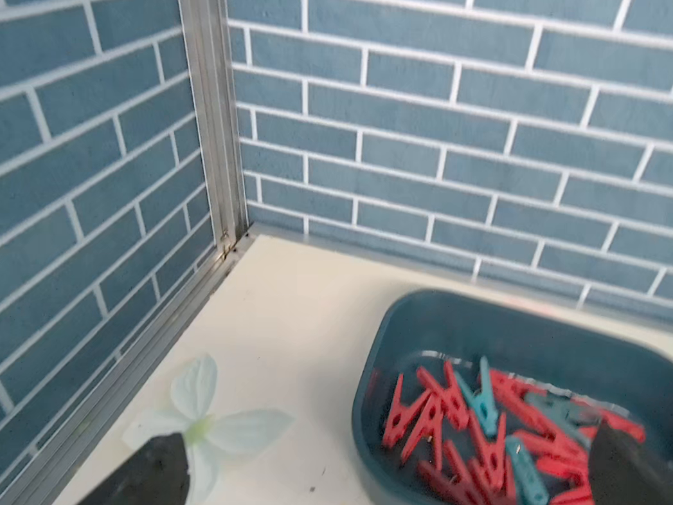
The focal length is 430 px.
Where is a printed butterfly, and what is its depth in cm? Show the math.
Location: (203, 415)
Edge pixels: (169, 391), (239, 461)
Span in pixels = √((239 − 169)² + (461 − 391)²) = 99 px
Actual span ≈ 7.9 cm
Depth = focal length × actual span / span in pixels = 430 × 7.9 / 99 = 34.3 cm
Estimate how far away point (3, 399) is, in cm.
31.4
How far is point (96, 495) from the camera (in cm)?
7.4
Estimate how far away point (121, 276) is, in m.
0.406
